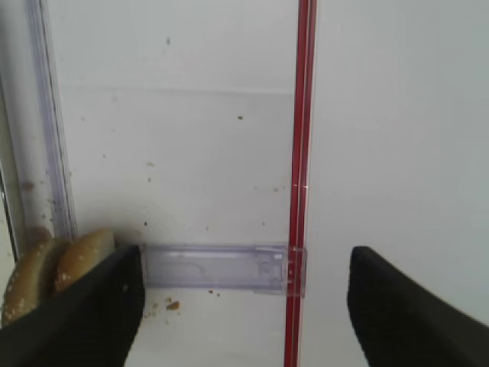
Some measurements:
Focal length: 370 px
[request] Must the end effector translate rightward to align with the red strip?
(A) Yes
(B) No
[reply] A
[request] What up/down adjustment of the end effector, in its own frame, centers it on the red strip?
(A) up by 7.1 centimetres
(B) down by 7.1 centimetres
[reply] A
